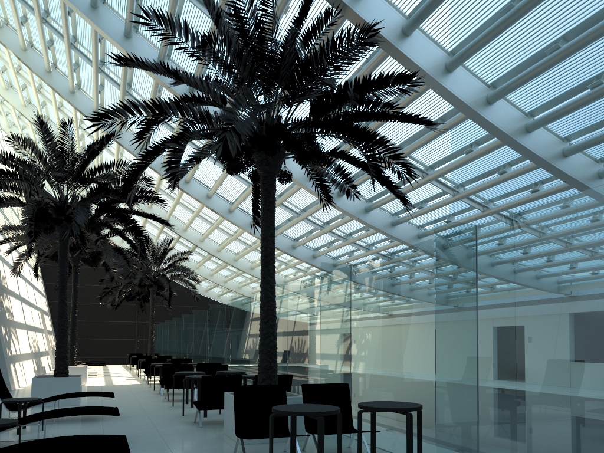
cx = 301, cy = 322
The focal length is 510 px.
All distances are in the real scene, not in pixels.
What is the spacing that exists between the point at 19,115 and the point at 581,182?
26.0 m

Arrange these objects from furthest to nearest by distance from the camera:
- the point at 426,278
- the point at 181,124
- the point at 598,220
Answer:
the point at 181,124 → the point at 426,278 → the point at 598,220

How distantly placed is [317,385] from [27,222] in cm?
755

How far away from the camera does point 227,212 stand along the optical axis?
19733mm

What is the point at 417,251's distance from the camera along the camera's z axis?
626 cm

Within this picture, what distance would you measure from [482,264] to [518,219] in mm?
602

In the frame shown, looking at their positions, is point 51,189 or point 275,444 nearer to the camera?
point 275,444

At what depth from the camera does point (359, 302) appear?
7638 mm

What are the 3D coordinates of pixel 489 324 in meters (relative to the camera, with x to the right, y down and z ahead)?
(1.85, 0.02, 5.07)

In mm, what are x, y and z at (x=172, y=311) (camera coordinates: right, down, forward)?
(-9367, -800, 37206)

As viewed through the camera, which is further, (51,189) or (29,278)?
(51,189)

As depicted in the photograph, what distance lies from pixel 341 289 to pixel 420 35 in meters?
4.55

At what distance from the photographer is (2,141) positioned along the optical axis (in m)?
27.4

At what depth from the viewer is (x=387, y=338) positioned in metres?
6.86

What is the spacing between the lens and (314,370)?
917cm

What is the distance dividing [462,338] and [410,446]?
1200 millimetres

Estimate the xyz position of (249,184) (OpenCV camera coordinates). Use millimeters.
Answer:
(-1726, -4540, 17008)

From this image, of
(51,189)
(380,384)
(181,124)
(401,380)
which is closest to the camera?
(401,380)

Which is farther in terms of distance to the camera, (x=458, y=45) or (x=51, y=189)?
(x=51, y=189)

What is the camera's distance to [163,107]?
7.52m

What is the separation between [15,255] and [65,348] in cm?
1293

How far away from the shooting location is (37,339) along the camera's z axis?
23999 mm

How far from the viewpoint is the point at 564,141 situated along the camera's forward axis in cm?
976
